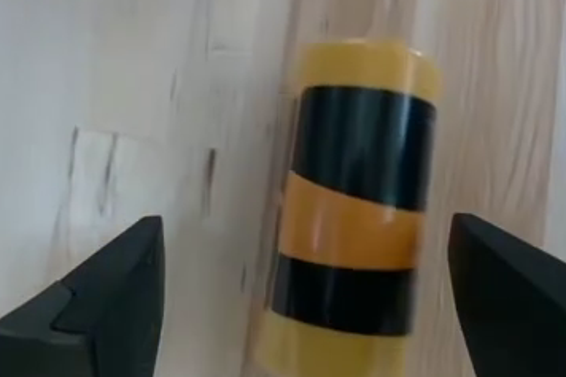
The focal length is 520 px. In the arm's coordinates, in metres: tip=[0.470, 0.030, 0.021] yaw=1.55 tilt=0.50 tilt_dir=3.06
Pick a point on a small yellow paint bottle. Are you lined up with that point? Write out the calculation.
Small yellow paint bottle: at (356, 247)
Spot straight below the gripper: (303, 245)
Error right in the image ≈ 0.010 m
Error up in the image ≈ -0.001 m
Image right, in the arm's axes = (cos(yaw), sin(yaw)) = (cos(1.55), sin(1.55)) = (0.021, 1.000)
Image up, in the arm's axes = (-sin(yaw), cos(yaw)) = (-1.000, 0.021)
Move = error right * image right + error up * image up = 0.010 * (0.021, 1.000) + (-0.001) * (-1.000, 0.021) = (0.001, 0.010) m
Goal = tip + move = (0.470, 0.030) + (0.001, 0.010) = (0.471, 0.040) m
Length of the move = sqrt(0.001^2 + 0.010^2) = 0.010 m
Lined up (within 0.02 m)? 0.010 < 0.02, so yes
